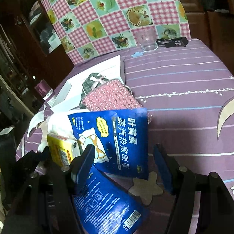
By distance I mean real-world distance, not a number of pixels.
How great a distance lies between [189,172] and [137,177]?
9.5 centimetres

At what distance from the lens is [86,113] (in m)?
0.16

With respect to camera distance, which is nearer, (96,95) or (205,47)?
(96,95)

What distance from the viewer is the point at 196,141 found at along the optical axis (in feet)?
0.45

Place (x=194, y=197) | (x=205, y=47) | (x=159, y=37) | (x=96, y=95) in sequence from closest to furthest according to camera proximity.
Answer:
1. (x=194, y=197)
2. (x=96, y=95)
3. (x=205, y=47)
4. (x=159, y=37)

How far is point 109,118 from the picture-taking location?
14.2 centimetres

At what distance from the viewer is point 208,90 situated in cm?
17.7

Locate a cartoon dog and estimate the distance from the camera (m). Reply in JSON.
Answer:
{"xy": [100, 149], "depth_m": 0.161}

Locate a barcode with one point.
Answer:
(132, 219)

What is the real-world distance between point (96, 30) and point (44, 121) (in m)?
0.52

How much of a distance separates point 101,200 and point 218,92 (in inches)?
11.33

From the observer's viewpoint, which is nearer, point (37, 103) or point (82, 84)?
point (82, 84)

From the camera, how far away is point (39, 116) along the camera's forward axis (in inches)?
17.56

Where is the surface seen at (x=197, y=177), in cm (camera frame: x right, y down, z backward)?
(5.8, 4.5, -6.1)

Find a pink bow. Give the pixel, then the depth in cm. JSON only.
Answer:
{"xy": [93, 83], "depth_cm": 21.1}

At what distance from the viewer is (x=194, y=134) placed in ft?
0.47

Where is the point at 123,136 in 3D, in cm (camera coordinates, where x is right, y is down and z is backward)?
(0.8, 2.3, -13.9)

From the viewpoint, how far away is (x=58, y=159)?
0.19 meters

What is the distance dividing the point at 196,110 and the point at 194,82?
0.09m

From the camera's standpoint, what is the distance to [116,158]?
0.15 m
